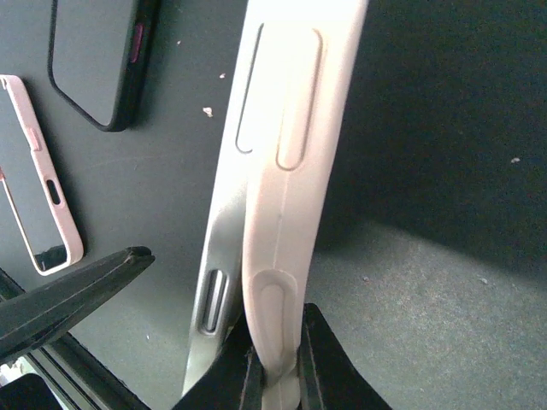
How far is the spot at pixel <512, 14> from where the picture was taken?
Its depth is about 9.1 centimetres.
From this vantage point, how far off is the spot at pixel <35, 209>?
Depth: 26.1 centimetres.
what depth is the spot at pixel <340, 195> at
About 13.0 centimetres from the camera.
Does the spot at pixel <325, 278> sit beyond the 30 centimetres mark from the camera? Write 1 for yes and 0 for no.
0
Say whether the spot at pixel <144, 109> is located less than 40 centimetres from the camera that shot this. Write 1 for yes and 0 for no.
1
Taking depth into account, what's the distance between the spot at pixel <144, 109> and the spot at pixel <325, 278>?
roughly 13.0 centimetres
